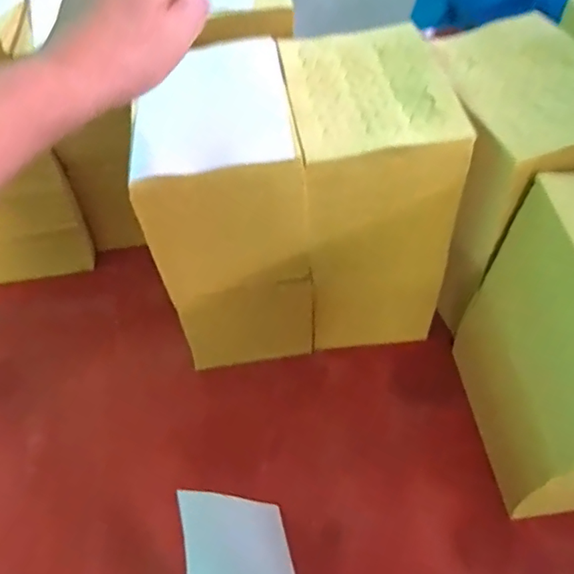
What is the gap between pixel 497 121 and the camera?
378 millimetres

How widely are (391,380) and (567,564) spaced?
0.199m

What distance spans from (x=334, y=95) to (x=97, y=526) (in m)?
0.404

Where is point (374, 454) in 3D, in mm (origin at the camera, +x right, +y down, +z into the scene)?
(78, 149, 459)

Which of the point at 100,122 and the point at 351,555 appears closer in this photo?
the point at 351,555

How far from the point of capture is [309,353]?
0.520 meters

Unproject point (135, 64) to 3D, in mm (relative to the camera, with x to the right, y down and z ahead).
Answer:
(-84, -123, 288)

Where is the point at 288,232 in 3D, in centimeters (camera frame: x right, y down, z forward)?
(0.1, -4.1, 39.2)

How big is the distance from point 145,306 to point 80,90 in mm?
317

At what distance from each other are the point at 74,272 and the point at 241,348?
0.733 feet

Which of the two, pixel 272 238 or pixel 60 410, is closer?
pixel 272 238

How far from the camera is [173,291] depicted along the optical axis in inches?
16.61

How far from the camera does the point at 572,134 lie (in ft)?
1.188

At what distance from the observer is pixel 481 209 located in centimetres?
41.2

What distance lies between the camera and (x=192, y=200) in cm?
35.6

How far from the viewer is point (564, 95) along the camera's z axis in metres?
0.389

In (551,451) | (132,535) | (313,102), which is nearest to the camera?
(551,451)

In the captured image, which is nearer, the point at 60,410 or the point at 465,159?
the point at 465,159

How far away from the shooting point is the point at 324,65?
1.368 ft

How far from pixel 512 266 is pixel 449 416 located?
0.532 ft

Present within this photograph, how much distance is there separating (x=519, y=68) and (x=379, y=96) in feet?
0.400

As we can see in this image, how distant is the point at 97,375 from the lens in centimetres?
52.0

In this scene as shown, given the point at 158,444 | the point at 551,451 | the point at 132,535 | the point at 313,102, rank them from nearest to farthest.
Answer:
the point at 551,451 → the point at 313,102 → the point at 132,535 → the point at 158,444
